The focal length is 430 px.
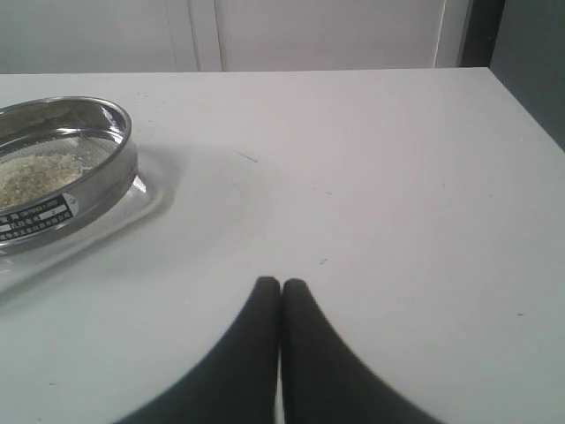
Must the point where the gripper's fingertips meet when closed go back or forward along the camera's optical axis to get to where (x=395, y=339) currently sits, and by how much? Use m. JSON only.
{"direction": "forward", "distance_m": 0.178}

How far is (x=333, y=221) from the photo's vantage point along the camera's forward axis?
1.312 feet

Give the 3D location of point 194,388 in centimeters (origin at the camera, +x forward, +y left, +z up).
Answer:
(6.8, 1.3, -3.0)

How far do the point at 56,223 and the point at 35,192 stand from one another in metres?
0.08

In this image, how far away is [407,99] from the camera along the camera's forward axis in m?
0.59

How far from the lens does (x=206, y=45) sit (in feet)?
3.00

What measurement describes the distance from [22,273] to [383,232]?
30.4 centimetres

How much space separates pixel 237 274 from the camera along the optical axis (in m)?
0.35

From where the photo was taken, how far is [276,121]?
0.56 m

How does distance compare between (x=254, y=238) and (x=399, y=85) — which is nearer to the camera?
(x=254, y=238)

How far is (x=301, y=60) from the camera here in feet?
3.06

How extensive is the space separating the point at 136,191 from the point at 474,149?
1.200 ft

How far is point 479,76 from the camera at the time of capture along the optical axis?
0.64 metres

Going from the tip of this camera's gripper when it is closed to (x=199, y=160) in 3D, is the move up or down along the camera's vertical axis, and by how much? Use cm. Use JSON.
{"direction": "up", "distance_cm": 6.7}

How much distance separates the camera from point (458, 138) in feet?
1.65

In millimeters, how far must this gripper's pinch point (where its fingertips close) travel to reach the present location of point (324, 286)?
226

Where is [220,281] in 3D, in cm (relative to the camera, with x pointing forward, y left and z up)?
(35.0, 4.9, -7.3)

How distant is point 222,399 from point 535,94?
598 millimetres

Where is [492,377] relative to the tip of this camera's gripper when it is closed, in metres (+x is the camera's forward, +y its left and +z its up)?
(0.153, -0.132, -0.084)

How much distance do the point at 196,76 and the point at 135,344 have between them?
19.33 inches

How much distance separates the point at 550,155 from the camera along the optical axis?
46.5cm

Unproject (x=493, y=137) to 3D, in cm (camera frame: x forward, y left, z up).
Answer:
(49.9, -24.1, 6.1)

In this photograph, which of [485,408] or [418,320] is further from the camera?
[418,320]

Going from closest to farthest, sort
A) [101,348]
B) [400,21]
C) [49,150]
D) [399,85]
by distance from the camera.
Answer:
[101,348]
[49,150]
[399,85]
[400,21]

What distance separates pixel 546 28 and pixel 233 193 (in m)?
0.42

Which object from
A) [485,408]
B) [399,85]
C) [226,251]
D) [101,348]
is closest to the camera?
[485,408]

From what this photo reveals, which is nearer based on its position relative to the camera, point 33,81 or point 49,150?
point 49,150
